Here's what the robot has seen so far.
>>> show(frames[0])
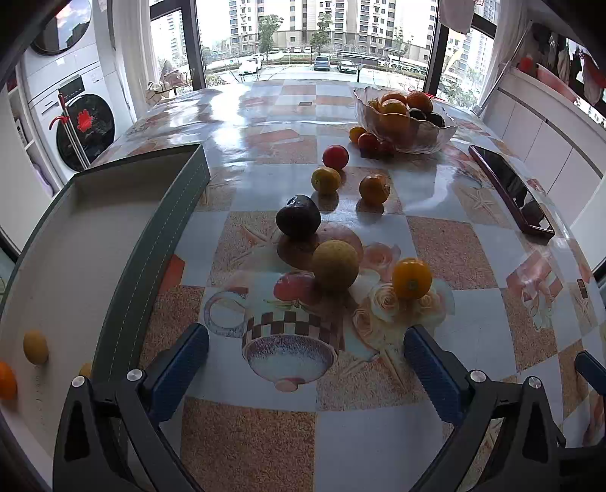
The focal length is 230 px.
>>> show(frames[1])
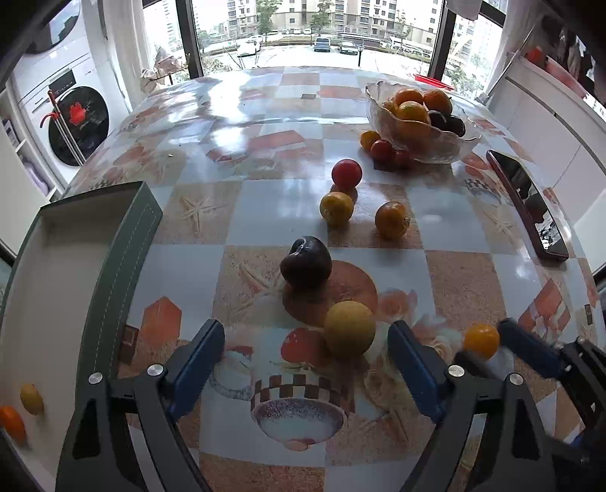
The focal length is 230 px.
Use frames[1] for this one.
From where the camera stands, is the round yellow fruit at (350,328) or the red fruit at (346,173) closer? The round yellow fruit
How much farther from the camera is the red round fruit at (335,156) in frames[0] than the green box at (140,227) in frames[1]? 49 millimetres
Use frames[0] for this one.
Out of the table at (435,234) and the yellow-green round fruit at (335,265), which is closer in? The yellow-green round fruit
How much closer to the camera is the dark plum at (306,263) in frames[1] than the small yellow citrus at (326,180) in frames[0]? 48 millimetres
